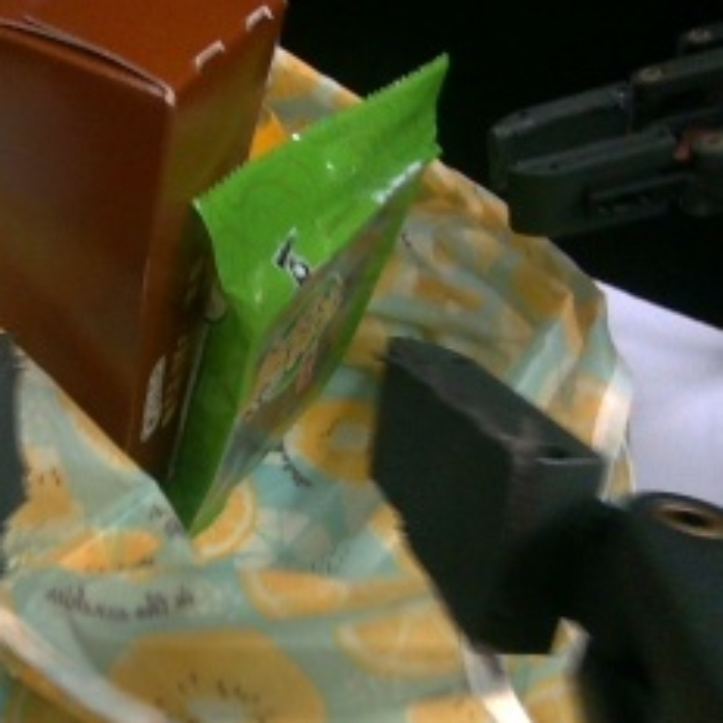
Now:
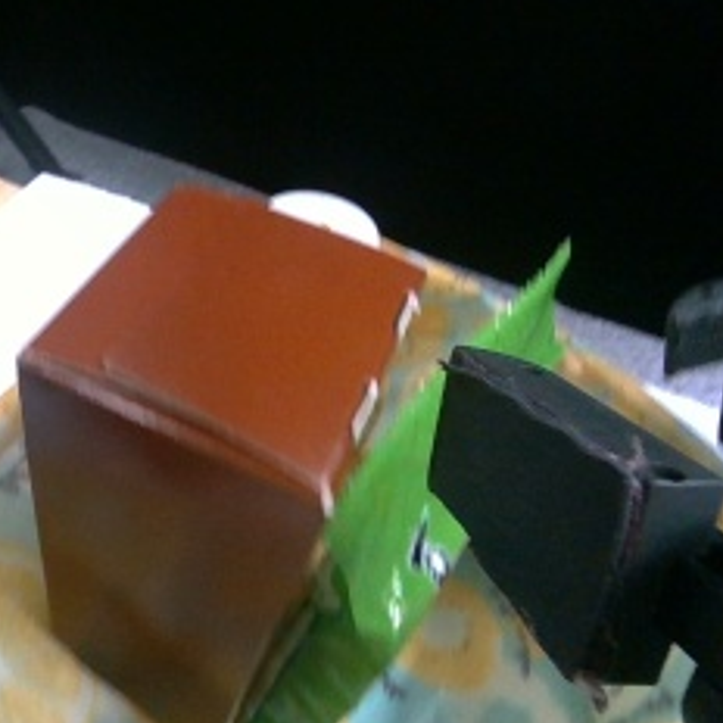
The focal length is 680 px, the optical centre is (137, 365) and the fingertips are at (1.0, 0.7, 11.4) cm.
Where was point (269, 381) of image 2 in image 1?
[142, 32]
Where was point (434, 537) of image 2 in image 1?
[299, 251]
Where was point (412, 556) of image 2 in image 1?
[278, 258]
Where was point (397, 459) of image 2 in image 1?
[267, 176]
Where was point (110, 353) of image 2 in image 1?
[29, 10]
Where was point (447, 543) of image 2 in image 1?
[310, 259]
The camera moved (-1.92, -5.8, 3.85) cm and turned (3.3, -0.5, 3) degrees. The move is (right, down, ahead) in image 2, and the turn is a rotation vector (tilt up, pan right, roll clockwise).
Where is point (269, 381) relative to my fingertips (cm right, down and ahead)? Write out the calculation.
In image 1: (142, 32)
Lens distortion: small
Corrected for the turn = (142, 32) rotated by (-3.3, 0.5, -3) degrees = (132, 79)
Parallax in y = 79 − 381 = -302 px
Pixels from centre = 79 − 365 = -286 px
Depth = (focal length × move down − pixels from centre × move ahead) / parallax = (680 × (-5.8) − (-286) × 3.85) / (-302) = (-3944 − (-1101.1)) / (-302) = -2842.9 / (-302) = 9.4 cm
Right of the camera = (x − centre x) × depth / focal length = (269 − 137) × 9.4 / 680 = 1.8 cm
Down from the camera = (y − centre y) × depth / focal length = (381 − 365) × 9.4 / 680 = 0.2 cm
Offset = (right, down, depth) − fingertips = (1.8, 0.2, 9.4) − (1.0, 0.7, 11.4) = (0.8, -0.5, -2.0) cm
Would the fingertips close on that exact spot? maybe
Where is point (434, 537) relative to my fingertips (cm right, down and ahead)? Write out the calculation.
In image 1: (299, 251)
Lens distortion: small
Corrected for the turn = (299, 251) rotated by (-3.3, 0.5, -3) degrees = (299, 282)
Parallax in y = 282 − 537 = -255 px
Pixels from centre = 282 − 365 = -83 px
Depth = (focal length × move down − pixels from centre × move ahead) / parallax = (680 × (-5.8) − (-83) × 3.85) / (-255) = (-3944 − (-319.55)) / (-255) = -3624.45 / (-255) = 14.2 cm
Right of the camera = (x − centre x) × depth / focal length = (434 − 137) × 14.2 / 680 = 6.2 cm
Down from the camera = (y − centre y) × depth / focal length = (537 − 365) × 14.2 / 680 = 3.6 cm
Offset = (right, down, depth) − fingertips = (6.2, 3.6, 14.2) − (1.0, 0.7, 11.4) = (5.2, 2.9, 2.8) cm
Would the fingertips close on that exact spot? no
